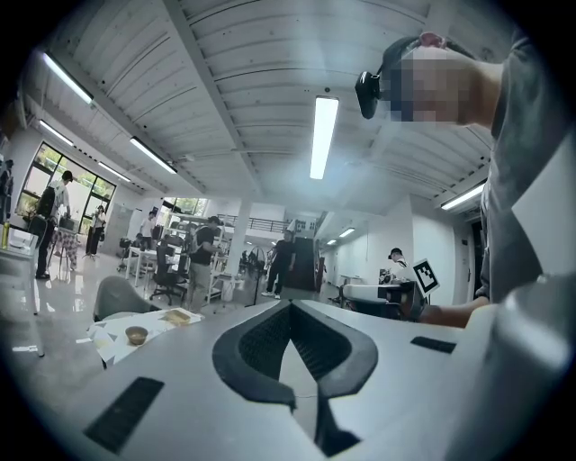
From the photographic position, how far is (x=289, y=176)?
8.855ft

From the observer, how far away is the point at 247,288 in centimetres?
307.3

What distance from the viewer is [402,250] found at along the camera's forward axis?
7.443 ft

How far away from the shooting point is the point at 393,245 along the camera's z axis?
2.59 m

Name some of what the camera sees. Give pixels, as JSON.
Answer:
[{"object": "bowl", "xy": [137, 335]}]

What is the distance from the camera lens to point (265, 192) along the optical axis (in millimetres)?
3474

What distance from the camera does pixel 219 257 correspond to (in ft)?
9.12

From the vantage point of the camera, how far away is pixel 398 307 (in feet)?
0.57

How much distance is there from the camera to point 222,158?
2.35m

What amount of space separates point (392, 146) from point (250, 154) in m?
2.29

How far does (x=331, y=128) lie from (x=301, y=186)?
75.15 inches

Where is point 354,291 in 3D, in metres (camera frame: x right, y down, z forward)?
(0.109, 0.100, 0.199)

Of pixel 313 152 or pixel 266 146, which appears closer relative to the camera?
pixel 313 152

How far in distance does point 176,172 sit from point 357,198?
4.12 m

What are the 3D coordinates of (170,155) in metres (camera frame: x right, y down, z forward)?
(-2.577, -1.667, 2.214)

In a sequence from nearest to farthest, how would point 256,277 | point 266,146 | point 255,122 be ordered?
point 255,122, point 266,146, point 256,277

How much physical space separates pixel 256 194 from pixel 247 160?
128.2cm

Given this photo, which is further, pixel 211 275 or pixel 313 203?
pixel 313 203
